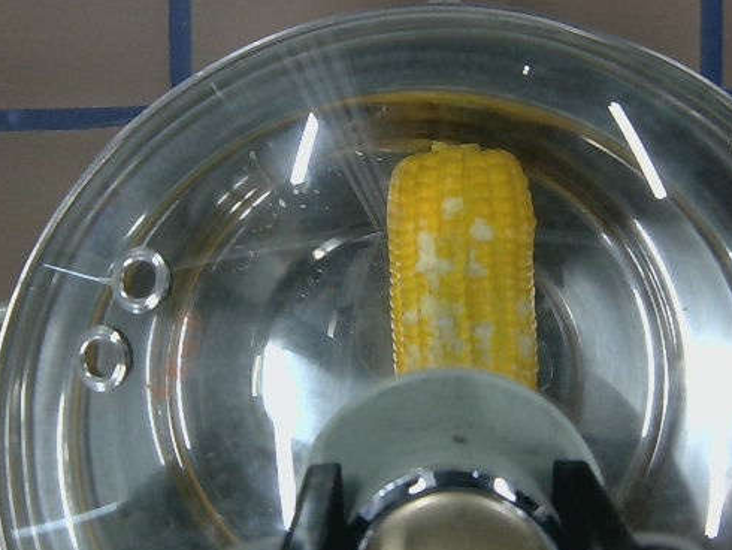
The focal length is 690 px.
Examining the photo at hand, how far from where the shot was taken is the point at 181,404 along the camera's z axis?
24.6cm

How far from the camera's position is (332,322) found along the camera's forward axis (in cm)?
26.9

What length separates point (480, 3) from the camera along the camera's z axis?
0.997 ft

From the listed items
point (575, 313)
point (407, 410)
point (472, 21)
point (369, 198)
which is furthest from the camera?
point (575, 313)

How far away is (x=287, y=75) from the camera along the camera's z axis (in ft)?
0.630

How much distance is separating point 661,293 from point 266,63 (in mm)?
153

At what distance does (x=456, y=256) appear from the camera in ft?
0.712

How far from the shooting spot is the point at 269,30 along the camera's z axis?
1.016 feet

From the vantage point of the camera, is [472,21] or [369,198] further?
[369,198]

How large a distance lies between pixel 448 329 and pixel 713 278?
0.084m

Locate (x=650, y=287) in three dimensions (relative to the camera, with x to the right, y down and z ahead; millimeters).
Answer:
(101, 5, 240)

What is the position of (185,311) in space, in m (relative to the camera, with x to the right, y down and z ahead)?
(-0.061, 0.012, 0.239)

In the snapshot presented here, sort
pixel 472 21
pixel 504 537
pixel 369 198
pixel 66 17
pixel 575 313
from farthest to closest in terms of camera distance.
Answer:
pixel 66 17 > pixel 575 313 > pixel 369 198 > pixel 472 21 > pixel 504 537

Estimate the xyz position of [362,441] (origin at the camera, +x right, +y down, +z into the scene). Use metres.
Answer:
(-0.001, 0.035, 0.147)

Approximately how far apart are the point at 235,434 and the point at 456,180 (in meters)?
0.126

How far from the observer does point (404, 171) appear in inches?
8.95

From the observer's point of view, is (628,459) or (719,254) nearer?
(719,254)

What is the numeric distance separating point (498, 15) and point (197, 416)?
16.9cm

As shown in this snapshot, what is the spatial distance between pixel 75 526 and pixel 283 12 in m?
0.221

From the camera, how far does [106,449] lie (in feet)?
0.713

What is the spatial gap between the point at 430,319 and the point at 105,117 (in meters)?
0.189

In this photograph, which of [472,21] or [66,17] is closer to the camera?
[472,21]

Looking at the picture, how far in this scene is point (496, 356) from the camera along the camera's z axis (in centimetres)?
22.2
